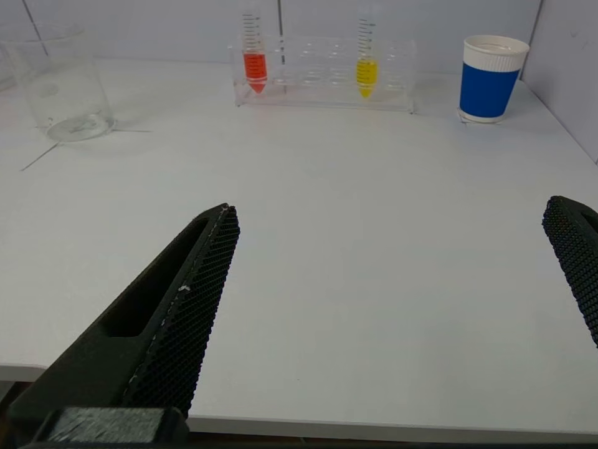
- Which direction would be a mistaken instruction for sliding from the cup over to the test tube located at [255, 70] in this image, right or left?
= right
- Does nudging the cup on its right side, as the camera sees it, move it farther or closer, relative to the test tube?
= closer
